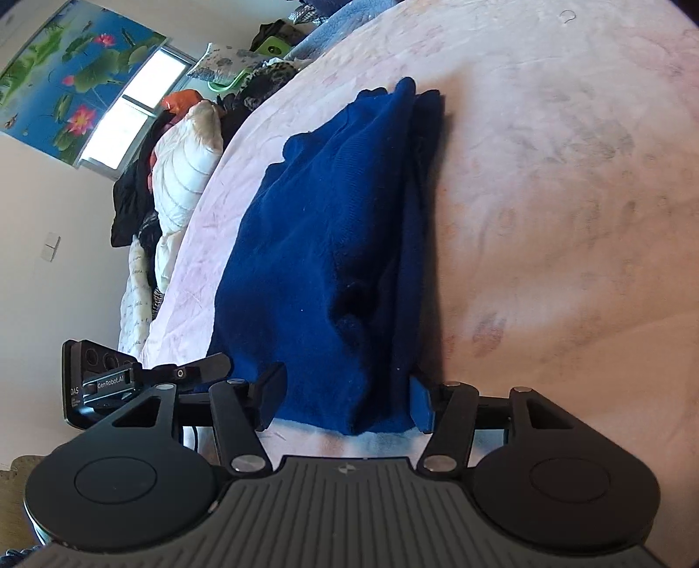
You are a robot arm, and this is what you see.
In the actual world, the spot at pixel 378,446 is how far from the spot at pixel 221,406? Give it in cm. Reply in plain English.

It's about 8.7 cm.

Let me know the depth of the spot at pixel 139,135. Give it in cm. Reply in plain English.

172.0 cm.

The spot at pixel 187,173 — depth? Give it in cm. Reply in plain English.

Roughly 66.3 cm from the viewpoint.

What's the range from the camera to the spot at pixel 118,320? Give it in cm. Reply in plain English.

About 172.9 cm.

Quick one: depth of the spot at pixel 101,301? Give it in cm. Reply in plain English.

Maybe 165.5 cm.

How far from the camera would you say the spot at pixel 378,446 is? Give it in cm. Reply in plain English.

That's 13.9 cm.

